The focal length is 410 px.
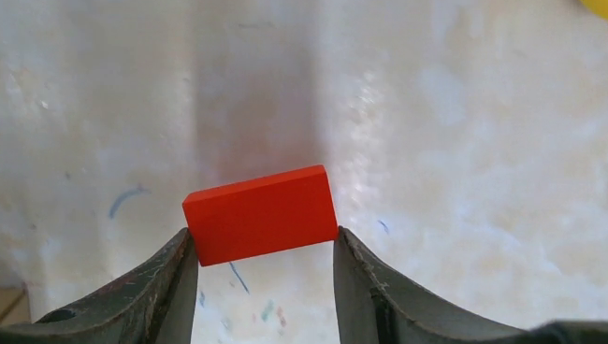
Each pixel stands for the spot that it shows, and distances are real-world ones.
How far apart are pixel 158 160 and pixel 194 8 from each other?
0.057 metres

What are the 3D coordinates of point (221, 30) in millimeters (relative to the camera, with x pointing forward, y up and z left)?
(142, 50, 29)

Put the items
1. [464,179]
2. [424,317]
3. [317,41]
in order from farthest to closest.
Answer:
[464,179] > [317,41] > [424,317]

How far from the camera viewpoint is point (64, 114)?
146 millimetres

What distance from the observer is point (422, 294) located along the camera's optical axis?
8.9 cm

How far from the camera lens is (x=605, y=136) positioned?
16.7cm

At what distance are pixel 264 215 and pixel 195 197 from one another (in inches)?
0.95

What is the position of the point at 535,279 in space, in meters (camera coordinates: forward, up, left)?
(0.187, -0.049, -0.104)

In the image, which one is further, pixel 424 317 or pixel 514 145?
pixel 514 145

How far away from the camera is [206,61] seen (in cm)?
14.5

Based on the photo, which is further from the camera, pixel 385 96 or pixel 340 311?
pixel 385 96

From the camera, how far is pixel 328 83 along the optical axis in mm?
151

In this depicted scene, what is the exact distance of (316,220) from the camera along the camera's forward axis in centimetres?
13.6

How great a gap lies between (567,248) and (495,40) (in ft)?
0.325

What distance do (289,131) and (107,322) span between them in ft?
0.339

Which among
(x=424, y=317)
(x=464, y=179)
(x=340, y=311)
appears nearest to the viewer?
(x=424, y=317)

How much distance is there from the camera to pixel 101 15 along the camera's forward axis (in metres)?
0.137

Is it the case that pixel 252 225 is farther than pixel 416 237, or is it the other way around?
pixel 416 237

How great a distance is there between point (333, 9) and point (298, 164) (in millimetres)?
58

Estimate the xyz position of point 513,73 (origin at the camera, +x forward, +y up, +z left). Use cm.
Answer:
(15.6, 3.7, -7.8)

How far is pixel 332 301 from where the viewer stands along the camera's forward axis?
18.2 centimetres

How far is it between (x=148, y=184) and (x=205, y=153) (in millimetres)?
27

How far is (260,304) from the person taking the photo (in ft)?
0.589
